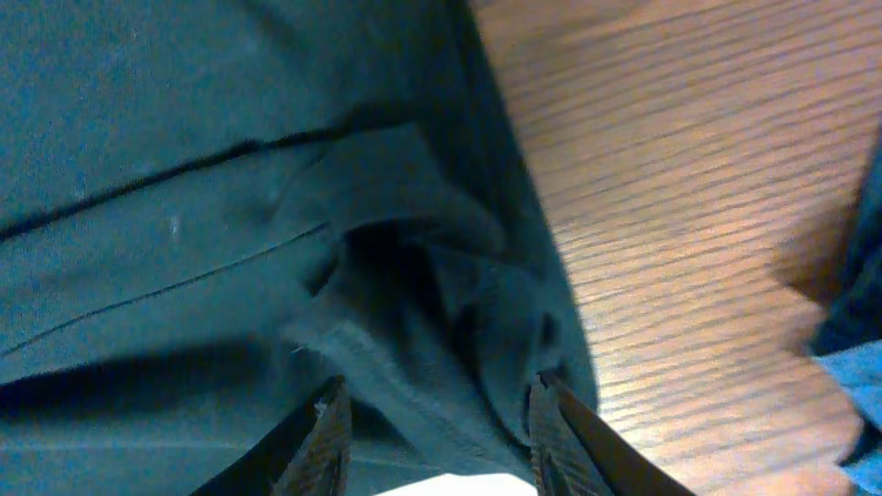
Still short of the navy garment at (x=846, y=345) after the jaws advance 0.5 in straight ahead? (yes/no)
yes

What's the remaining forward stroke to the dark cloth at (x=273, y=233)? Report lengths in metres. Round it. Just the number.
0.06

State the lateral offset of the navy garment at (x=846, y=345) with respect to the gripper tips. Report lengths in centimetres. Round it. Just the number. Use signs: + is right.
+11

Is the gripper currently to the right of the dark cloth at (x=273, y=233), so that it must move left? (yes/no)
yes

